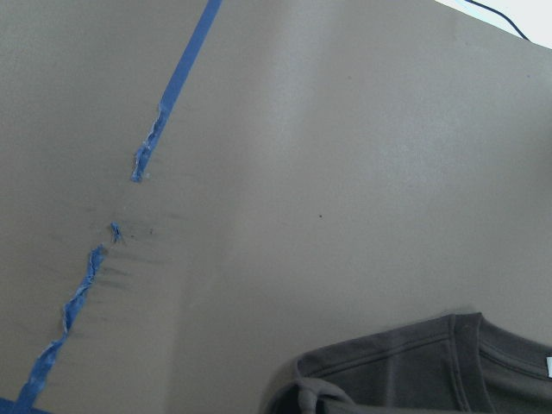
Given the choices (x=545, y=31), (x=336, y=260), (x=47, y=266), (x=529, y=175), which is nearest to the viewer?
(x=47, y=266)

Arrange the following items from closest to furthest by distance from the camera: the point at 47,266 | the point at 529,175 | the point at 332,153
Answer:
the point at 47,266 → the point at 332,153 → the point at 529,175

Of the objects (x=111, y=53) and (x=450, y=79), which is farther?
(x=450, y=79)

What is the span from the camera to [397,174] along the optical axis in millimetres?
306

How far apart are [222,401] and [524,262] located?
24.3 cm

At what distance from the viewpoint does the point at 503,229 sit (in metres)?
0.310

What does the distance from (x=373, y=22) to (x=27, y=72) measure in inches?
10.72

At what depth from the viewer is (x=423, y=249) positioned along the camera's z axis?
0.292m

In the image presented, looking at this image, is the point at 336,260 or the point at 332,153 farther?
the point at 332,153

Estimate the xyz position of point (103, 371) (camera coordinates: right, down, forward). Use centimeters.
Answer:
(-9.9, 9.3, 23.0)

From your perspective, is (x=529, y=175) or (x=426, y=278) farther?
(x=529, y=175)

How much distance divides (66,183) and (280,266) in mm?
148

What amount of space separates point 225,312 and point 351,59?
0.734ft

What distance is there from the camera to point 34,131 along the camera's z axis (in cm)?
26.2

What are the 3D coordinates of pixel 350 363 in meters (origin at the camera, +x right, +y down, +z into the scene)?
(0.047, 0.099, 0.257)

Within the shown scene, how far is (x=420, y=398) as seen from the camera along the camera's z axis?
259 mm

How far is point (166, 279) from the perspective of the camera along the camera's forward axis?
25.1 centimetres

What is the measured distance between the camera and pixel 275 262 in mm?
268

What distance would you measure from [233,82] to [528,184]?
0.824 feet

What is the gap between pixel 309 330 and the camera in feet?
0.851

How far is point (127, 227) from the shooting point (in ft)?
0.839

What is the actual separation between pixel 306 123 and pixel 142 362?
197 millimetres

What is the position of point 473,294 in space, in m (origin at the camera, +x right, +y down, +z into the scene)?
(0.142, 0.061, 0.289)
